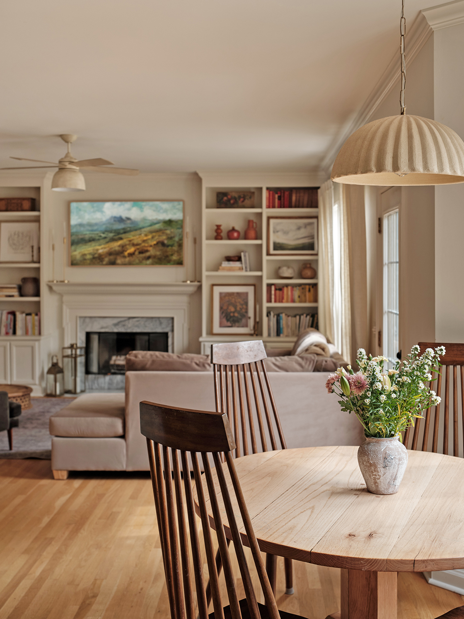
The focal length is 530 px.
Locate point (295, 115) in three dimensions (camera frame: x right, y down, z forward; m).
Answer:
(0.50, -1.53, 4.13)

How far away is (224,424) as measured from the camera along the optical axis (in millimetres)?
948

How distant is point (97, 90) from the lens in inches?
141

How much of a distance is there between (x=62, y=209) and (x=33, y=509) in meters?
4.43

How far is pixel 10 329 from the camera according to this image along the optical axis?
21.3 ft

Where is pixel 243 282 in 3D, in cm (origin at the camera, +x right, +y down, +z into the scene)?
(14, -33, 664)

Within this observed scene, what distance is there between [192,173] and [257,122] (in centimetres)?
227

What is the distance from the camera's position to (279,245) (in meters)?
6.50

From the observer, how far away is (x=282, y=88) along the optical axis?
11.7 ft

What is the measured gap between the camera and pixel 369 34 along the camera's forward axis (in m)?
2.77

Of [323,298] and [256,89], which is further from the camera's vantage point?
[323,298]

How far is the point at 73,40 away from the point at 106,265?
398 cm

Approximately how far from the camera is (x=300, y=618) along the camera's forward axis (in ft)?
4.51

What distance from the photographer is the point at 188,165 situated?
6.01 metres

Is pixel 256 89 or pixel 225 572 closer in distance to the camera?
pixel 225 572

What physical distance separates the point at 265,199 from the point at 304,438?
142 inches

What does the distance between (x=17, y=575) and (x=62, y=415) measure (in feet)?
4.34

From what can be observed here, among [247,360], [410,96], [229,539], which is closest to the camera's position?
[229,539]

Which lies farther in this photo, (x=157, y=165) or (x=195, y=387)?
(x=157, y=165)

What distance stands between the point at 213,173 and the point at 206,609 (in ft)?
18.8

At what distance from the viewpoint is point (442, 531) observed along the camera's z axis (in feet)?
4.12

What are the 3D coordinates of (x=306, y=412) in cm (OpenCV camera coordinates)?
(49, 68, 348)

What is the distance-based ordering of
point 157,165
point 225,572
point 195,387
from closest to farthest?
point 225,572 → point 195,387 → point 157,165
